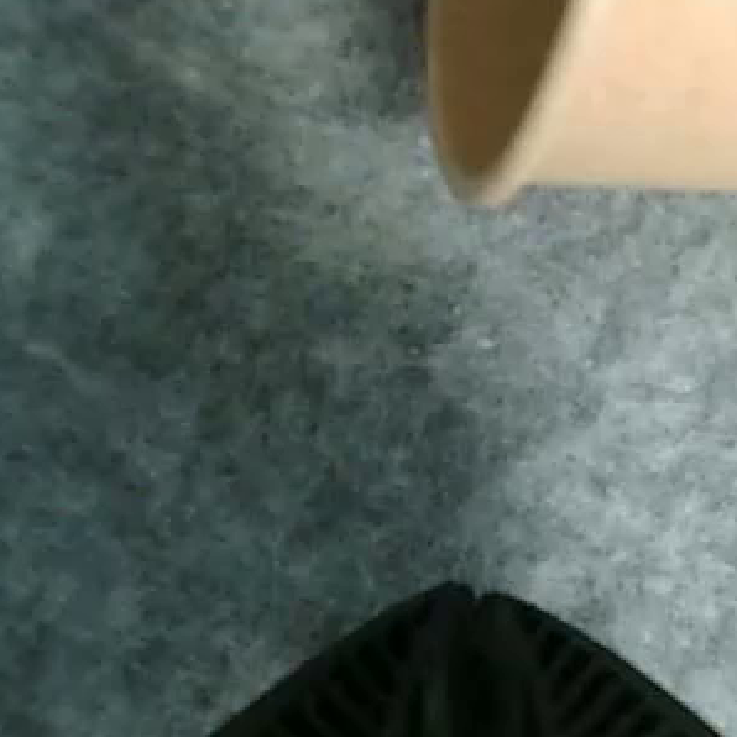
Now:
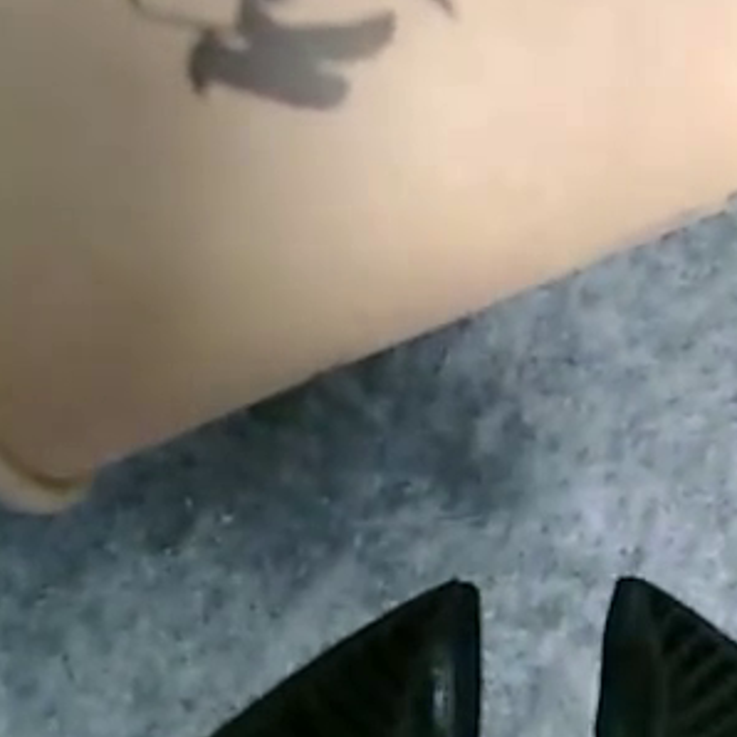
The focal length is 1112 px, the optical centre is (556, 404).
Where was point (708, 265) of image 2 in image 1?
out of view
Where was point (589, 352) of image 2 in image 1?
out of view
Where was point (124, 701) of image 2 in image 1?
[314, 485]
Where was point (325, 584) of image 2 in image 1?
[559, 445]
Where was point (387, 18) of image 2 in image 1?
out of view
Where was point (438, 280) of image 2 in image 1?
out of view
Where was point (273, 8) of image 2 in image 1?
out of view
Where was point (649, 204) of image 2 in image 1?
out of view
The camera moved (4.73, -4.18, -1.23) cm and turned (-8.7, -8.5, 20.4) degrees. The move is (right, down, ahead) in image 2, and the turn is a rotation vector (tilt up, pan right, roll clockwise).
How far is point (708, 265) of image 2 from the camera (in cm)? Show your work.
Same point in image 1: out of view, so can't triangulate
Estimated depth: about 14.6 cm
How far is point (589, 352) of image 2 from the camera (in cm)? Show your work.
Same point in image 1: out of view, so can't triangulate
Estimated depth: about 14.5 cm
